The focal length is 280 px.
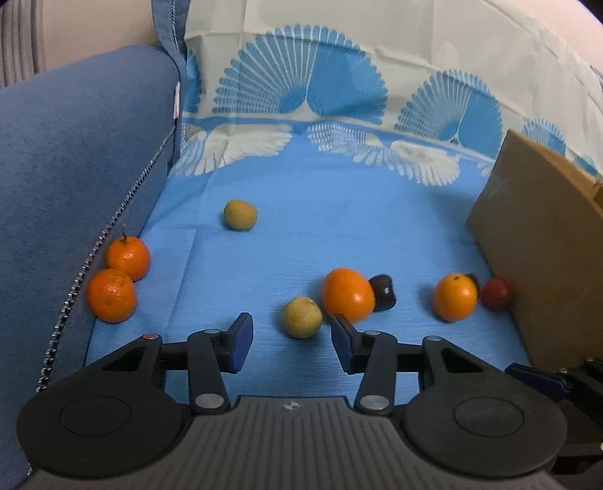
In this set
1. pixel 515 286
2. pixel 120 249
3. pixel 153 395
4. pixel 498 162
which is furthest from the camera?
pixel 498 162

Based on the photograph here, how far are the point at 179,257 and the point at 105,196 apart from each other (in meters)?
0.082

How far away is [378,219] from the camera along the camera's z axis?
0.938ft

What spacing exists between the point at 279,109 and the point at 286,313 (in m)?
0.347

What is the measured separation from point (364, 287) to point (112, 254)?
19.2 centimetres

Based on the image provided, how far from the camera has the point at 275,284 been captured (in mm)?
214

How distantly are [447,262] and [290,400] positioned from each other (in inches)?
9.88

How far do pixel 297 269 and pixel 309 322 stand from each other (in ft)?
0.202

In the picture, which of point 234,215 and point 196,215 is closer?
point 234,215

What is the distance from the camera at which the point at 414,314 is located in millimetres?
208

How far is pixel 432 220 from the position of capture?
0.299 meters

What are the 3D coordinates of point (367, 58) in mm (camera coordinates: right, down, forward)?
(118, -311, 362)

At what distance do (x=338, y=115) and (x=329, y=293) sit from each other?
0.346 m

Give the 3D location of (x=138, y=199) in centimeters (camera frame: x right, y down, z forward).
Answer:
(-15.3, -5.2, 24.3)

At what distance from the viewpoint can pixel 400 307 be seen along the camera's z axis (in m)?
0.212

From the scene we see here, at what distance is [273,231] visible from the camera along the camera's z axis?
255 mm

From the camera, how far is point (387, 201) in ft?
1.018

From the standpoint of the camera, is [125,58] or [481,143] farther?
[481,143]

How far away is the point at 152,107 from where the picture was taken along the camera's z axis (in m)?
0.256

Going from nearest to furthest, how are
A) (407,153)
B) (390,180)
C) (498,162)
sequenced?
(498,162)
(390,180)
(407,153)

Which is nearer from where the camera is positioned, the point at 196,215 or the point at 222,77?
the point at 196,215

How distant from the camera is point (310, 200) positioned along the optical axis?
11.57 inches

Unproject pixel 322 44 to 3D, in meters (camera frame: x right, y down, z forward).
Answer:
(0.043, -0.321, 0.345)
